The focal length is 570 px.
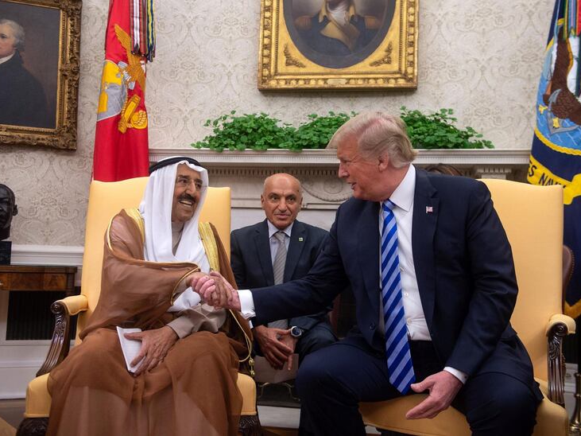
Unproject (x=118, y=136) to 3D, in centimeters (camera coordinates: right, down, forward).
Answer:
(-140, -66, 463)

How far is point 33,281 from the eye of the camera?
4158mm

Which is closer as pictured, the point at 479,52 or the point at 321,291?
the point at 321,291

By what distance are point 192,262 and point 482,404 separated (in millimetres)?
1293

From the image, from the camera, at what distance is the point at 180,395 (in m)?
2.15

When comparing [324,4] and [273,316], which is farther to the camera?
[324,4]

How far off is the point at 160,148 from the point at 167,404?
3.26 metres

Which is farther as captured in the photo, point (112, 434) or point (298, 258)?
point (298, 258)

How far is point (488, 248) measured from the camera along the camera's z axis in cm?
210

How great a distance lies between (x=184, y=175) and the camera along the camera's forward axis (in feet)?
9.27

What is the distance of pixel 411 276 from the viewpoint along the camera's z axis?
221 centimetres

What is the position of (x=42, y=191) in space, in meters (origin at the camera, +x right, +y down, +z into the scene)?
(-2.20, -0.24, 5.05)

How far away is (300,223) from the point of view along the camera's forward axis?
3.80m

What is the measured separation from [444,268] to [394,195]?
1.17 ft

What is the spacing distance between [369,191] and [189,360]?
981mm

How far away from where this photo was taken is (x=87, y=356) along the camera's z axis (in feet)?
7.11

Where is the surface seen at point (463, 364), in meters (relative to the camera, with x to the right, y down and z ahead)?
(0.58, 0.49, 1.93)

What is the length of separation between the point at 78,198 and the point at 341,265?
339cm

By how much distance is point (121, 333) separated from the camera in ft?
7.70

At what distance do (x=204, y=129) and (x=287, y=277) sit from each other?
214cm

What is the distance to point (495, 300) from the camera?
2.03 m

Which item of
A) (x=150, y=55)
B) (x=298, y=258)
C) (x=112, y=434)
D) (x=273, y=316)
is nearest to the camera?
(x=112, y=434)

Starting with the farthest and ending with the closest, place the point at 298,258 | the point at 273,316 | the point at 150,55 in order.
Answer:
the point at 150,55, the point at 298,258, the point at 273,316
